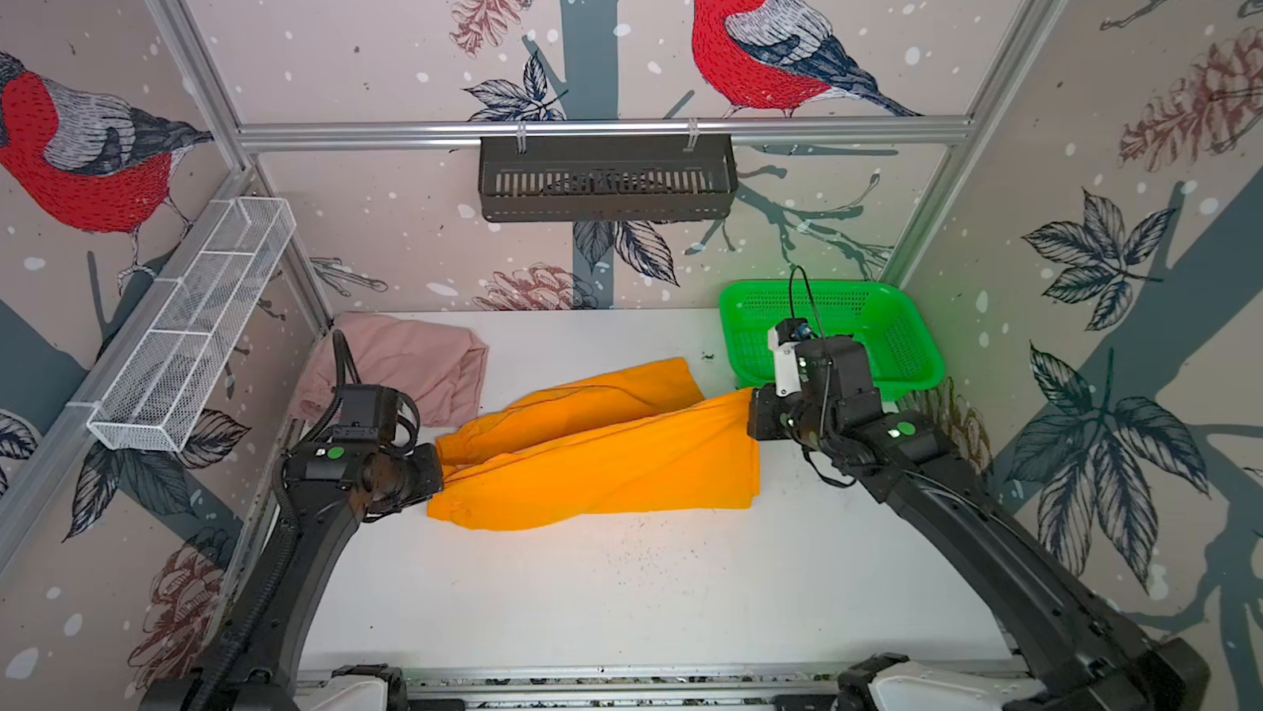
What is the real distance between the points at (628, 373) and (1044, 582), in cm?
74.2
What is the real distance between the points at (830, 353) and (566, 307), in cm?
74.8
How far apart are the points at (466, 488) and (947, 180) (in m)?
0.950
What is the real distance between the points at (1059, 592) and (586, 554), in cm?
58.9
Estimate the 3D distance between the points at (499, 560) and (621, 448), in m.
0.271
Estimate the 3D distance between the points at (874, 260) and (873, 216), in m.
0.126
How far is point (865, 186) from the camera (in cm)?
104.9
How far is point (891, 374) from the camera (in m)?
1.123
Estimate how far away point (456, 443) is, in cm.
99.5
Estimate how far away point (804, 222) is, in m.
1.111
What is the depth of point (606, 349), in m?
1.170
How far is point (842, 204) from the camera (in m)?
1.079
